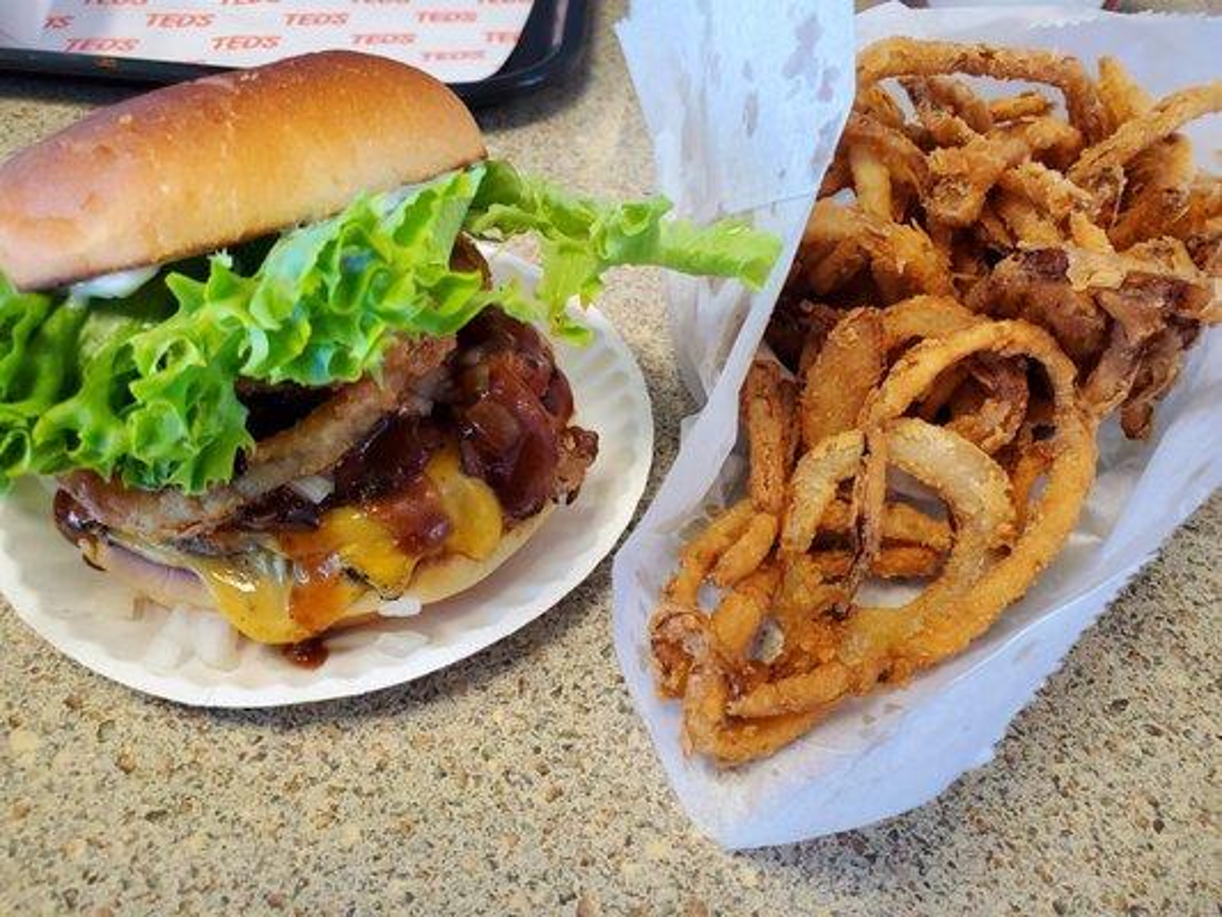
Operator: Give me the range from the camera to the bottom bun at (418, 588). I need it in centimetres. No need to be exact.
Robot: Its depth is about 42 cm.
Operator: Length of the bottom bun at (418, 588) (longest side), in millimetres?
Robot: My estimate is 104 mm.
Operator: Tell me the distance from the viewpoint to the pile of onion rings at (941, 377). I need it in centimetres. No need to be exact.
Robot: Approximately 43 cm.
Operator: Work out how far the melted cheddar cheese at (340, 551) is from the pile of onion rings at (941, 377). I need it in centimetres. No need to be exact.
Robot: Roughly 15 cm.
